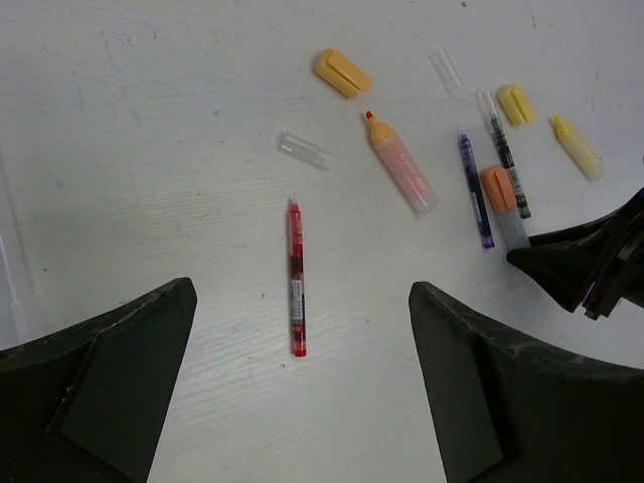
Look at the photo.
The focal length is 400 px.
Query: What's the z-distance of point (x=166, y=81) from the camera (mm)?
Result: Relative to the camera, point (x=166, y=81) sits at a depth of 271 mm.
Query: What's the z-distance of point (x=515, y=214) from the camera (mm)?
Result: Relative to the camera, point (x=515, y=214) sits at a depth of 397 mm.
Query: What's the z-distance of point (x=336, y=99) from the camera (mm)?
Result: Relative to the camera, point (x=336, y=99) sits at a depth of 329 mm.
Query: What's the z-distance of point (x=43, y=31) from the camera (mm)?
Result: Relative to the camera, point (x=43, y=31) sits at a depth of 241 mm.
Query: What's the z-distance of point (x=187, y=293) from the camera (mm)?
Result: Relative to the camera, point (x=187, y=293) sits at a depth of 148 mm.
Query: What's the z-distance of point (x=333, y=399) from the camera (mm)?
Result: Relative to the camera, point (x=333, y=399) sits at a depth of 316 mm.
